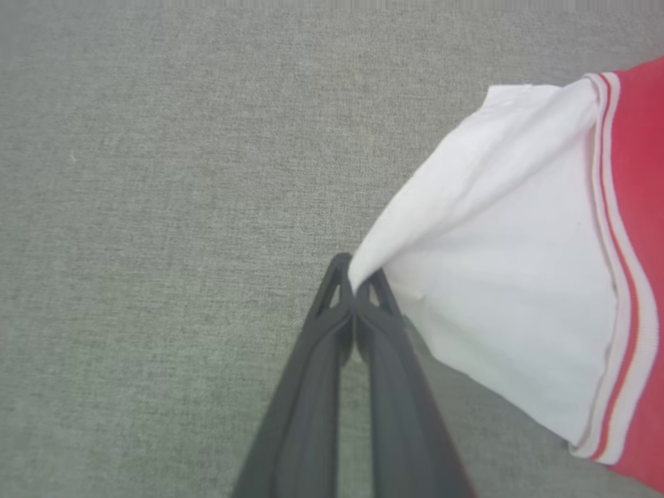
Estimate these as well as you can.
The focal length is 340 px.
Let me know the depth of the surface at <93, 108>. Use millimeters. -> roughly 180 mm
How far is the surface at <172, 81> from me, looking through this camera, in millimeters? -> roughly 180 mm
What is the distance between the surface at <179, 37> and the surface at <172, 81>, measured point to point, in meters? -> roughly 0.034 m
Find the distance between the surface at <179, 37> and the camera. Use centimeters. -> roughly 19.1 cm
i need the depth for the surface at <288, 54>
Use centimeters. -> roughly 17.9 cm
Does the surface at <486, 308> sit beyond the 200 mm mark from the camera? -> no
